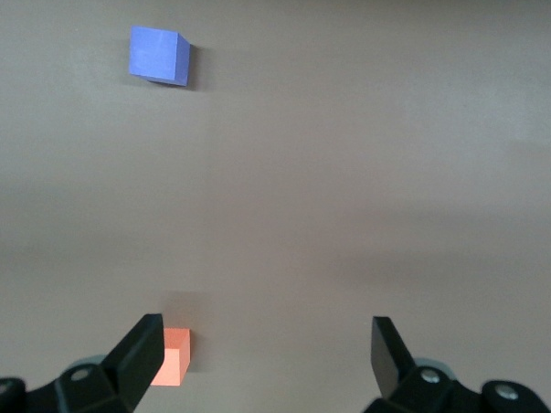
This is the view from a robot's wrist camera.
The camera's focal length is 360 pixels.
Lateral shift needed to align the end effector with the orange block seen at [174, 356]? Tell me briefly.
Roughly 16.9 cm left.

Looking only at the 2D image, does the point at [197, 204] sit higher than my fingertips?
Yes.

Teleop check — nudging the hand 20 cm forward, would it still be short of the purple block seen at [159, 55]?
Yes.

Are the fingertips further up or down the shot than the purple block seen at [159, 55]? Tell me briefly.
In the shot, the fingertips appear further down.

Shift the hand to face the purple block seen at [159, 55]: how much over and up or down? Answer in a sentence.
Shift 16.1 cm left and 20.5 cm up.

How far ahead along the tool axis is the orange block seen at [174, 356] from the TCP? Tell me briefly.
Around 34.7 cm to go.

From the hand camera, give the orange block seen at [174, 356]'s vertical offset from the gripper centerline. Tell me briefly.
Should be 22.7 cm down.

